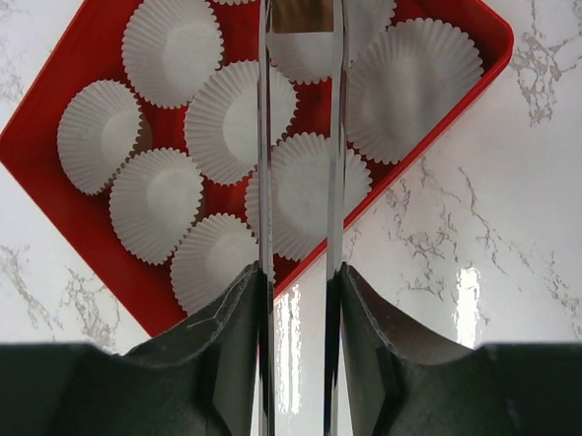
Q1. sideways move needed to align with the red box near 86,56, in mm? Just the number. Count right as positive.
A1. -139

Q2. Determine if the end effector, advanced 240 millimetres along its pointing direction, would still be short of the red box near 86,56. (yes/no)
A2. No.

